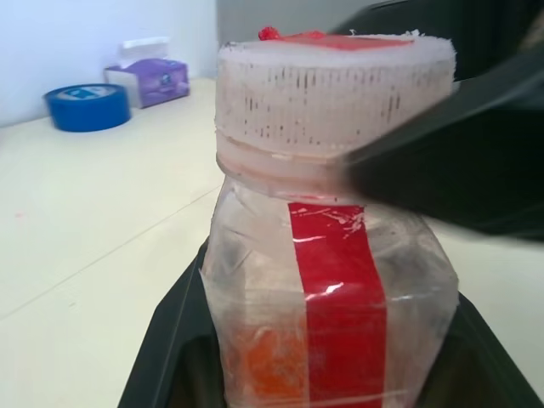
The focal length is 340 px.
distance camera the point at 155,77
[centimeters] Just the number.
61.4
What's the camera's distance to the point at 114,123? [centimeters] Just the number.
52.9
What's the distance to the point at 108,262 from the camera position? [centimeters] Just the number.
26.6
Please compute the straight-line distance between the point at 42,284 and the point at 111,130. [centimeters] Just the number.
33.2
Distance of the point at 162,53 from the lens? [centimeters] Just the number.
65.5
